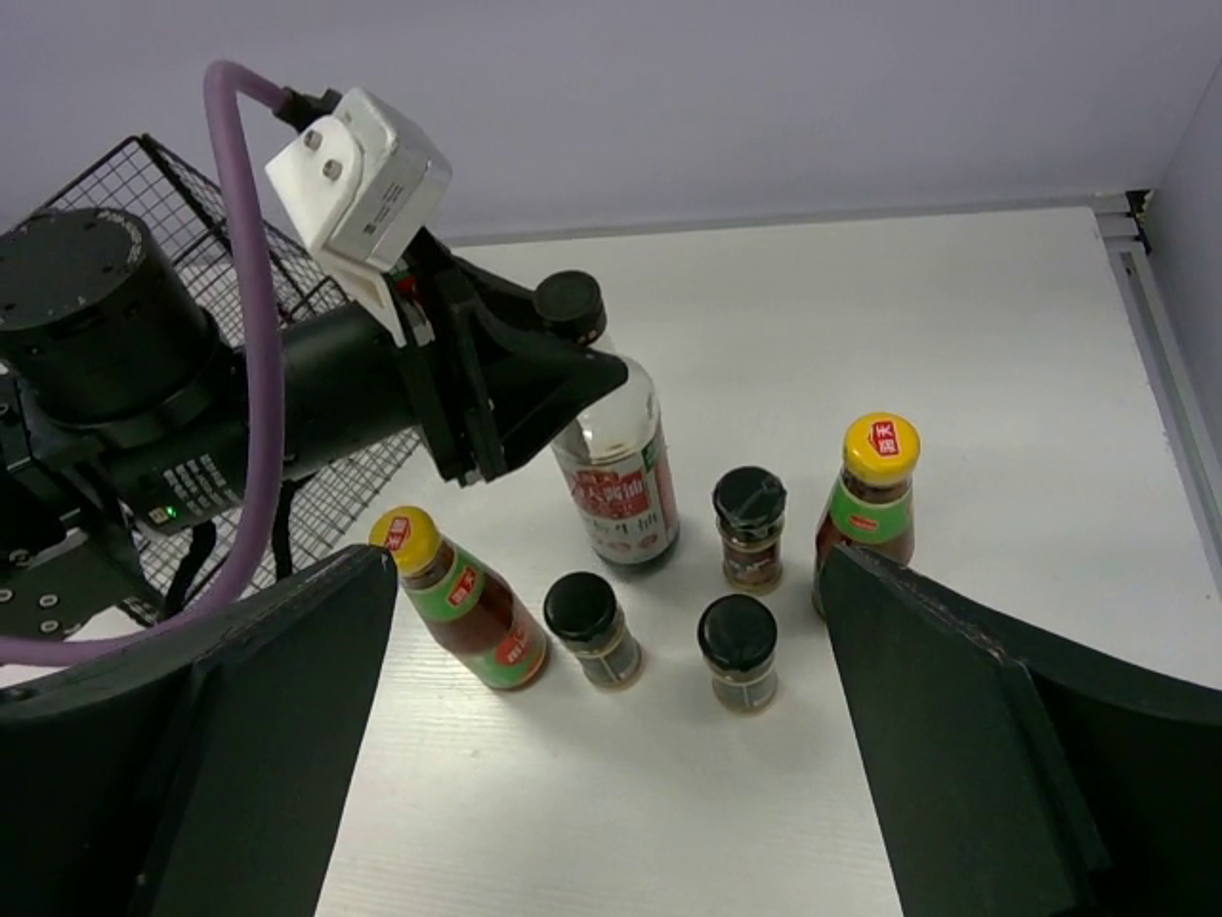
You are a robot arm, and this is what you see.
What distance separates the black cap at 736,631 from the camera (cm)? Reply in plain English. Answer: The camera sees the black cap at 736,631 at a depth of 39cm.
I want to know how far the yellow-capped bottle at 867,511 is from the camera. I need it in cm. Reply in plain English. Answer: The camera is separated from the yellow-capped bottle at 867,511 by 36cm.
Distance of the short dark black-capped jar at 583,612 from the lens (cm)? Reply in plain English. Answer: In this image, the depth of the short dark black-capped jar at 583,612 is roughly 41cm.
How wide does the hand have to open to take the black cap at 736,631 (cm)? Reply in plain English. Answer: Measured across, the black cap at 736,631 comes to 4cm.
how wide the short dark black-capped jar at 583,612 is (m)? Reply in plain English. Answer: Measured across, the short dark black-capped jar at 583,612 comes to 0.03m.
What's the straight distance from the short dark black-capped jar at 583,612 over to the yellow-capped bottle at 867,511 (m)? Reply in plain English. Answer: A string stretched from the short dark black-capped jar at 583,612 to the yellow-capped bottle at 867,511 would measure 0.16m.
